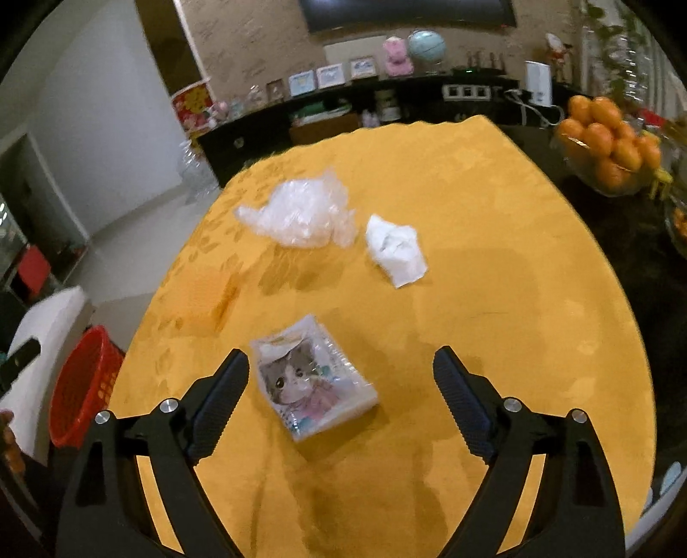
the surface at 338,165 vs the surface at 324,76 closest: The surface at 338,165.
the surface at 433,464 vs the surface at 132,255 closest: The surface at 433,464.
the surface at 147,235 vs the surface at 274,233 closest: The surface at 274,233.
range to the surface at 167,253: 48.4 inches.
